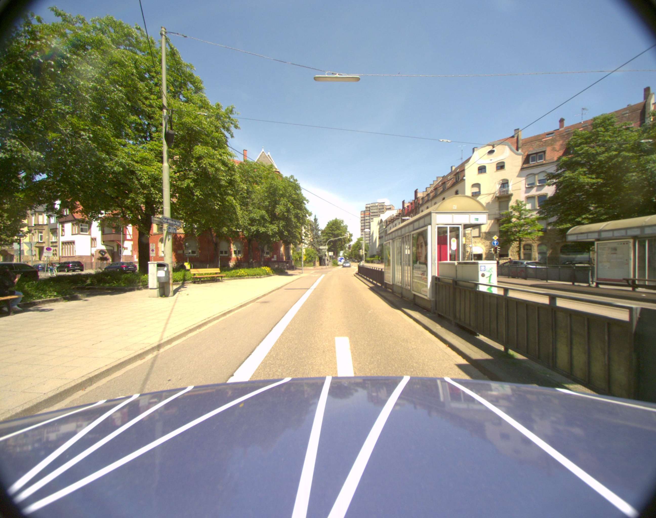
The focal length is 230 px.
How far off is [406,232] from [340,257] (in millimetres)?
57638

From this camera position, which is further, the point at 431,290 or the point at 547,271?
the point at 547,271

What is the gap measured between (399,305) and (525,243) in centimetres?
3846

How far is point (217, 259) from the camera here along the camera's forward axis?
3147cm

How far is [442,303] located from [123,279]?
13885 mm

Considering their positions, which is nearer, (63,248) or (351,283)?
(351,283)

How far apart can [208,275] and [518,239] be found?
1537 inches

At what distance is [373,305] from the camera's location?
8147mm

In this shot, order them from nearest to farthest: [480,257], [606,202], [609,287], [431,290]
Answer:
1. [431,290]
2. [609,287]
3. [606,202]
4. [480,257]

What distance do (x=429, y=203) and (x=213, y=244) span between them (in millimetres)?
46247

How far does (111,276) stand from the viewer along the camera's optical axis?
1166 centimetres

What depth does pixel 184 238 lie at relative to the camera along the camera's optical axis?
103 ft

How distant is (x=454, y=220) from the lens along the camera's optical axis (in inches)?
222

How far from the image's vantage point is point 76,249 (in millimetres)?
41649

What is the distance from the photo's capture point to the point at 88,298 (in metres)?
8.88

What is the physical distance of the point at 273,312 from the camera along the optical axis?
7441 mm

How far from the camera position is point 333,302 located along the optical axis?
8952 mm

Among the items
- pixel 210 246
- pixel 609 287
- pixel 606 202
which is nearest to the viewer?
pixel 609 287

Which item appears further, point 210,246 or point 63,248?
point 63,248

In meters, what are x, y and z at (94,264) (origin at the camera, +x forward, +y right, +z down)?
(41.88, -42.72, 0.63)

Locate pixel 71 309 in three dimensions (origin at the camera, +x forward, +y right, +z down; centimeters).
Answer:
(693, -776, 143)

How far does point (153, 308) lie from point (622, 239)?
1683cm

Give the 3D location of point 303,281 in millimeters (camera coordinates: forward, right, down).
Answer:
(18057, -2038, 1581)
